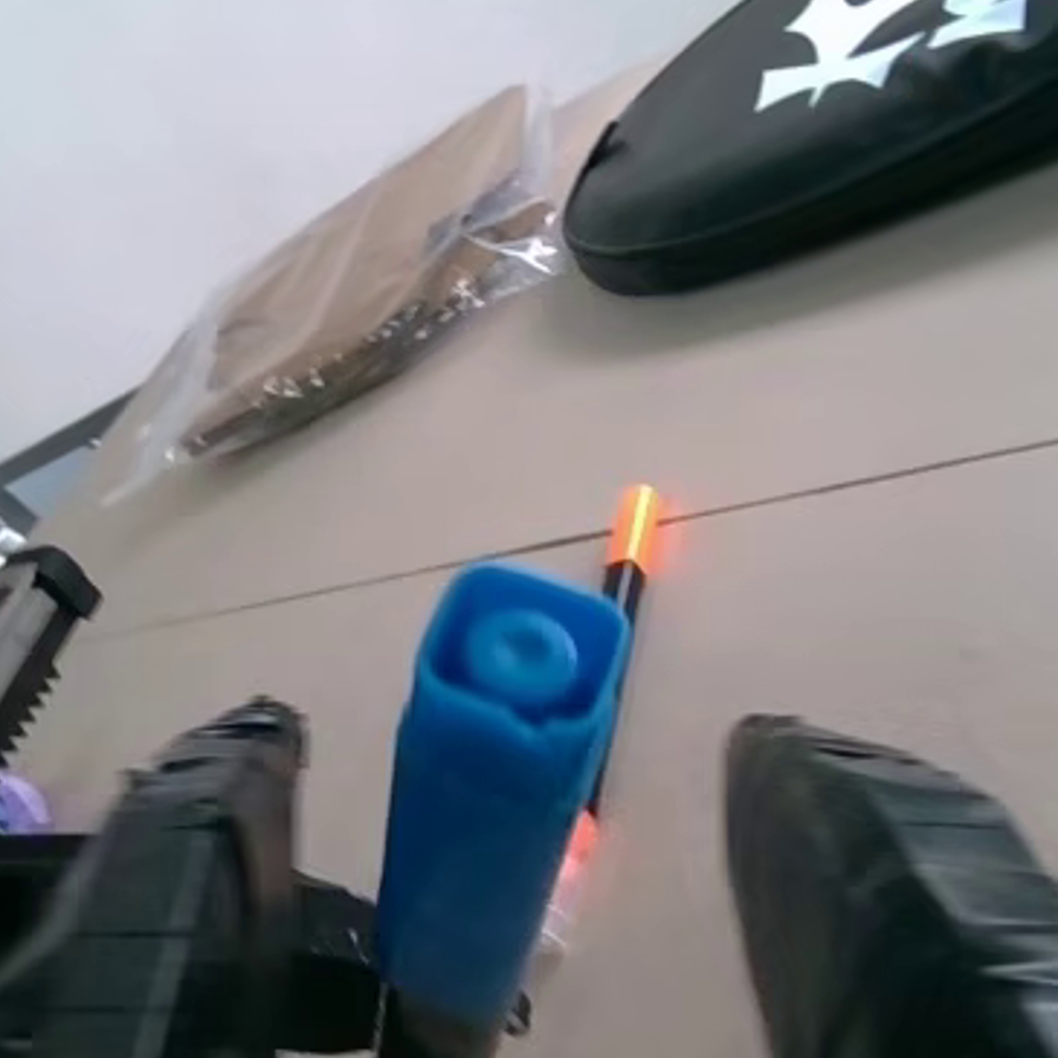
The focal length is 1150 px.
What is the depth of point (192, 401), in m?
0.619
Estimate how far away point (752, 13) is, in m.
0.458
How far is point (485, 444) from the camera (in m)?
0.433
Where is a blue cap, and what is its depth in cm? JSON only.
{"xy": [491, 775], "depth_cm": 8.9}
